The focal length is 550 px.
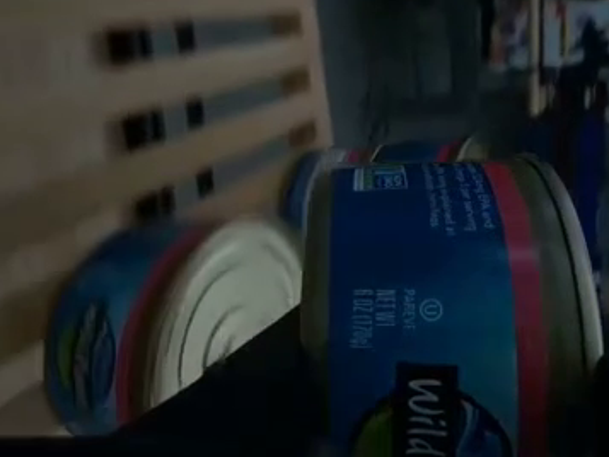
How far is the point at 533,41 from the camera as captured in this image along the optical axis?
235.0 cm

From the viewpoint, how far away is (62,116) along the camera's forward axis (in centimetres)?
36.3

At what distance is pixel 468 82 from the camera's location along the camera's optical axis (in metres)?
2.95

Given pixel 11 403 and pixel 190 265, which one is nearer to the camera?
pixel 190 265

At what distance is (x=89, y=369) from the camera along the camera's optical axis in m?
0.23

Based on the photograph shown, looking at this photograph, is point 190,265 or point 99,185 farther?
point 99,185

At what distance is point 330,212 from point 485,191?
2.5 centimetres

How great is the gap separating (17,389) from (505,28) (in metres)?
3.74

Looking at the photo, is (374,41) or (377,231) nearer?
(377,231)

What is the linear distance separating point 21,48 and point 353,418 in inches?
13.33

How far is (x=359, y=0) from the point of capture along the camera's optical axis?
2492 mm

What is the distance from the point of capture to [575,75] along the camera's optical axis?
109.03 inches

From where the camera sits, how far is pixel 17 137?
0.34 m

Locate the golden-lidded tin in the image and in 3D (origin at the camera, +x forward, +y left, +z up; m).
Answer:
(179, 326), at (0.232, 0.049, -0.039)

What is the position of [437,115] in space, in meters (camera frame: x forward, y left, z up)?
(3.019, -0.746, 0.632)

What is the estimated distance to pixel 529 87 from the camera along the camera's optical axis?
2.35 meters

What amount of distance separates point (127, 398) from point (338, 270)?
0.17 metres

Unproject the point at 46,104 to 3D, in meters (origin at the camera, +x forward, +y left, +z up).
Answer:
(0.354, 0.152, 0.074)
